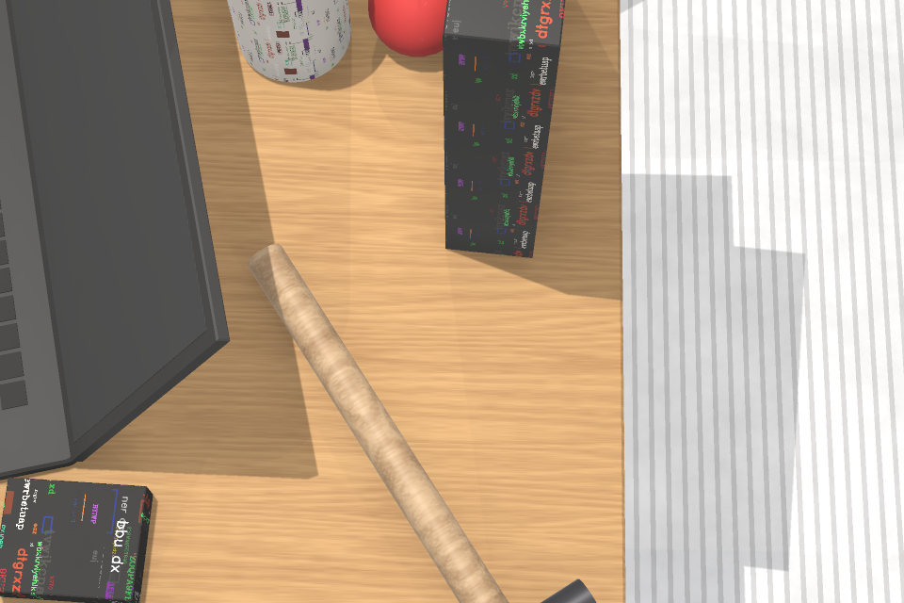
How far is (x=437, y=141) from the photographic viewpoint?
3.639 ft

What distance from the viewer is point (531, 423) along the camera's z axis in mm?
1049

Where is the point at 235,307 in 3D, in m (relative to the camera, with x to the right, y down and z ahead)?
(-0.138, 0.004, 1.073)

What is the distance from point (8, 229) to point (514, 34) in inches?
16.83

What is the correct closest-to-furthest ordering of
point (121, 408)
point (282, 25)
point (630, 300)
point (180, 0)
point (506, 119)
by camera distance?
point (506, 119)
point (121, 408)
point (282, 25)
point (180, 0)
point (630, 300)

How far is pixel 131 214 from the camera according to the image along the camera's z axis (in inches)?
37.64

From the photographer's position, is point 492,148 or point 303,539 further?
point 303,539

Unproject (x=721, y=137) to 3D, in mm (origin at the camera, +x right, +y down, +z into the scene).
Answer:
(290, -177, 1803)

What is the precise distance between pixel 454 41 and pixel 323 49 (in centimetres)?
29.6

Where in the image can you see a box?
(73,541)

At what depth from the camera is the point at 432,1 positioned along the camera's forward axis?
1077mm

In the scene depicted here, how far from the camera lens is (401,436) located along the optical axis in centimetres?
102.7

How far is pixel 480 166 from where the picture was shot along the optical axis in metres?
0.948

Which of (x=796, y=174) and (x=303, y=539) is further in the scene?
(x=796, y=174)

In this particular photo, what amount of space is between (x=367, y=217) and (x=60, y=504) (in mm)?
267

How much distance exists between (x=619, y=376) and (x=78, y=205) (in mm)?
351

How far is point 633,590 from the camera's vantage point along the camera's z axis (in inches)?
65.04

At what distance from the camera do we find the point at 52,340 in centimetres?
105.4
